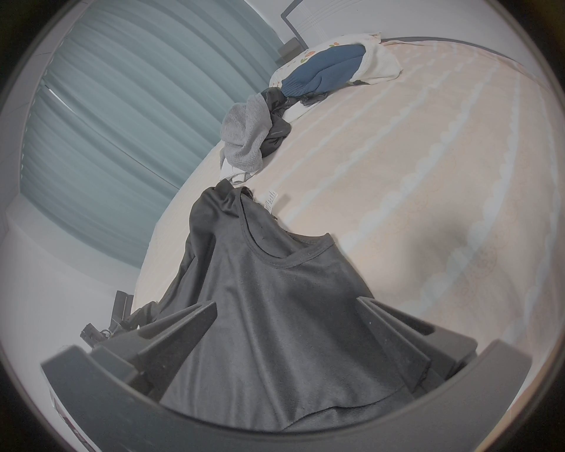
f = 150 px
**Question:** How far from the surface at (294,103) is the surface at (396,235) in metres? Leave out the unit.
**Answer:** 0.404

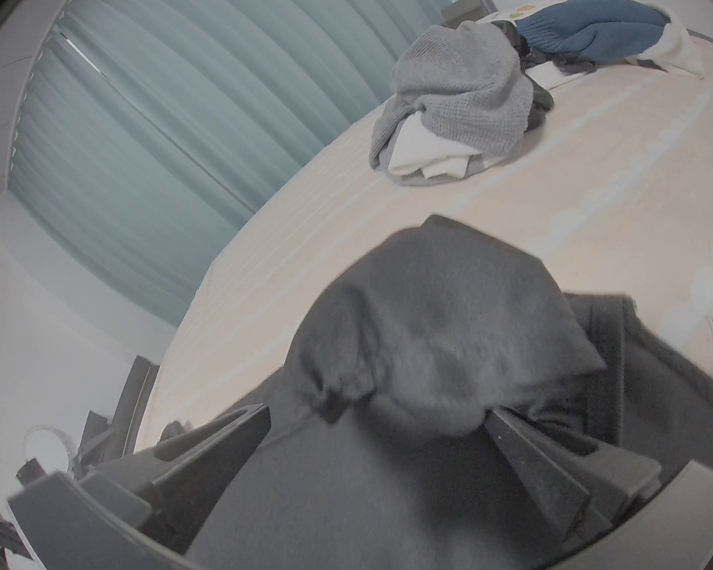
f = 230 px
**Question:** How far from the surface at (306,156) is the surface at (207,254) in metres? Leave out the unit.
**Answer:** 1.013

